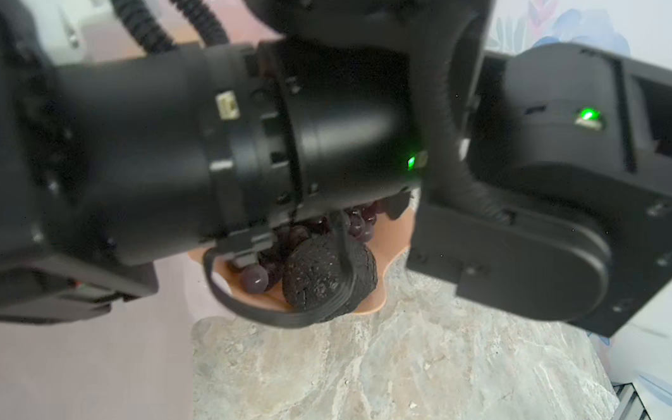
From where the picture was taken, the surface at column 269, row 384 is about 32.8cm away.
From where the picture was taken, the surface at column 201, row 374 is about 30.7cm away.
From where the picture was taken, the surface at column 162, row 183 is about 11.3cm away.
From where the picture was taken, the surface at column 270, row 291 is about 30.0cm away.
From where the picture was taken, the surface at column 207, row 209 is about 12.0cm away.
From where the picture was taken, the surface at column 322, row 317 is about 28.6cm away.
